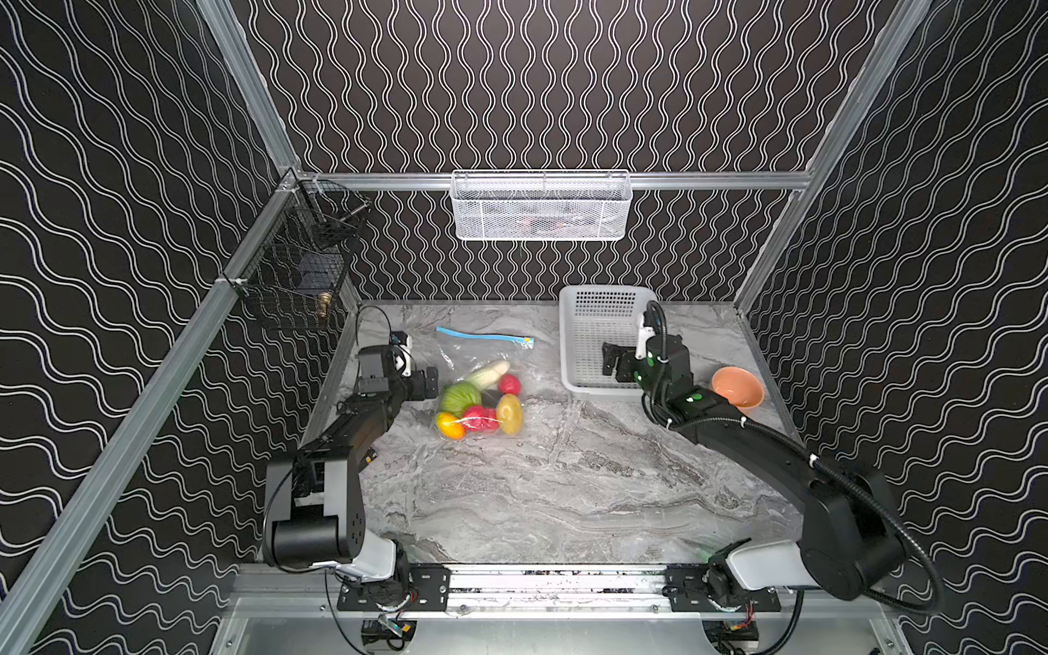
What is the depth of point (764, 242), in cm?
109.8
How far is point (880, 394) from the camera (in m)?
0.76
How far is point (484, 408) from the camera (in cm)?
92.2
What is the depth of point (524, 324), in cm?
118.8
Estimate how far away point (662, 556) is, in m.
0.80
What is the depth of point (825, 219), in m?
0.93
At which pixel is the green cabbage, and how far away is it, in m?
(459, 394), 0.920 m
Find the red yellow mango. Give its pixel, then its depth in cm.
(446, 424), 87.8 cm
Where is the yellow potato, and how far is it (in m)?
(510, 408), 0.912 m
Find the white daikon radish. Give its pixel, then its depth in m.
(484, 377), 1.016 m
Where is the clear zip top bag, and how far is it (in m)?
(484, 387), 1.019 m
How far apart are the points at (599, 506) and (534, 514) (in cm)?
13.8
